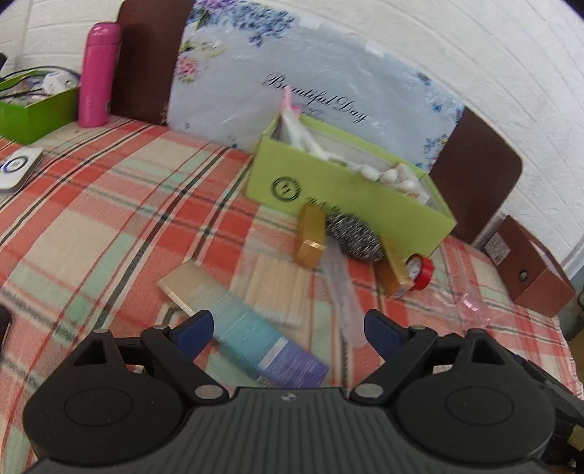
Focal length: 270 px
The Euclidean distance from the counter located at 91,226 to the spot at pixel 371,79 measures 43.4 cm.
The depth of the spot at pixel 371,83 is 36.0 cm.
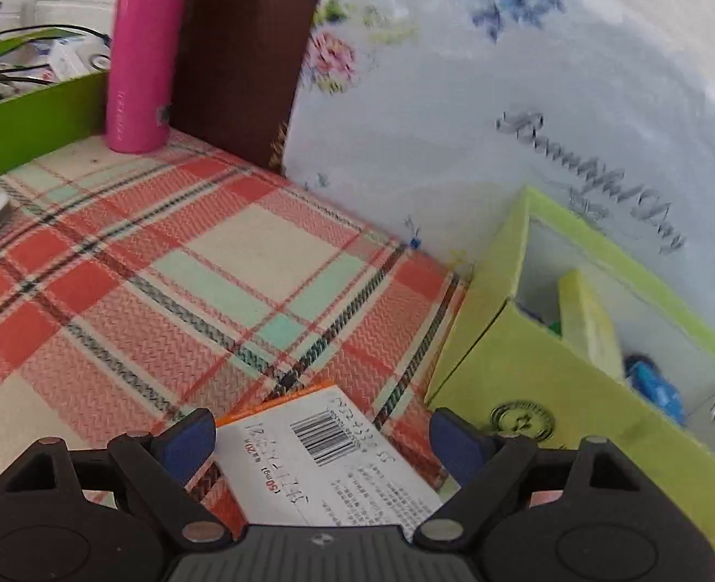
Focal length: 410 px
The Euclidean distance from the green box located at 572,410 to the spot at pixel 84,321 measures 25.8 cm.
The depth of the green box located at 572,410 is 17.1 cm.
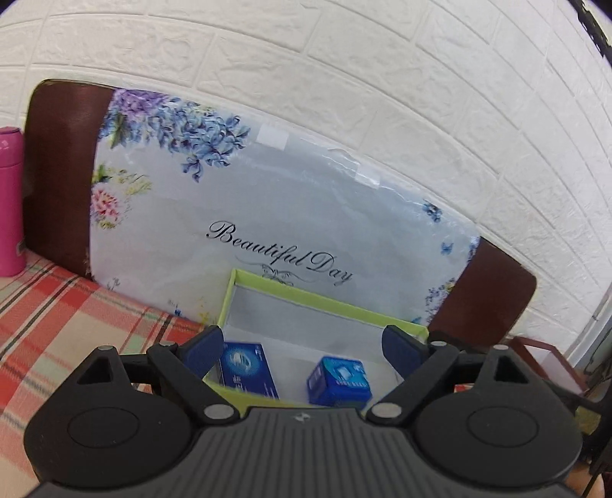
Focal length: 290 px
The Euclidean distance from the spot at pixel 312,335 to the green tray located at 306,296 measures 6.2 cm.
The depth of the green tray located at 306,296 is 34.4 cm.
